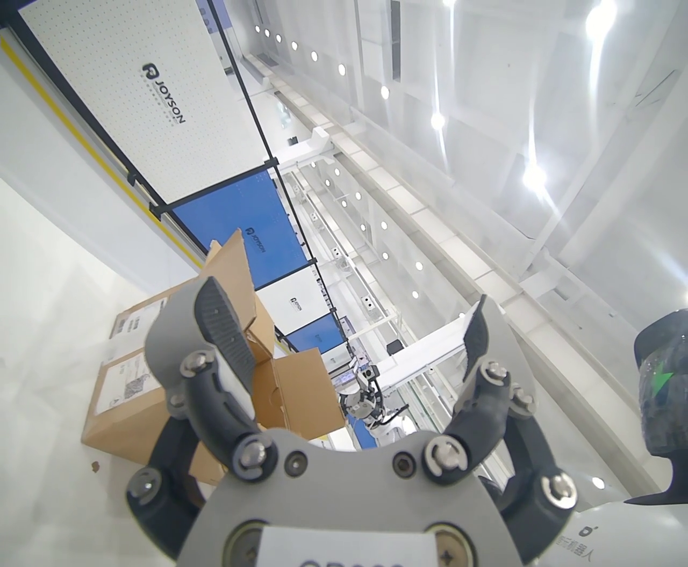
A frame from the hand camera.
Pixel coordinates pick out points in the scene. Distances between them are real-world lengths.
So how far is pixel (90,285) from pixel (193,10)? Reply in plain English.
It's about 2.11 m.

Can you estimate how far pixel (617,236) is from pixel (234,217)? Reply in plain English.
I'd say 4.72 m.

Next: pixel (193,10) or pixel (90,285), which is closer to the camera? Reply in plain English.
That's pixel (90,285).

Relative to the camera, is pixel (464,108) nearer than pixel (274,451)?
No

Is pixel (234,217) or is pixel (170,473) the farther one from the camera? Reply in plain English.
It's pixel (234,217).

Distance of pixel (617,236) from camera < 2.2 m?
No

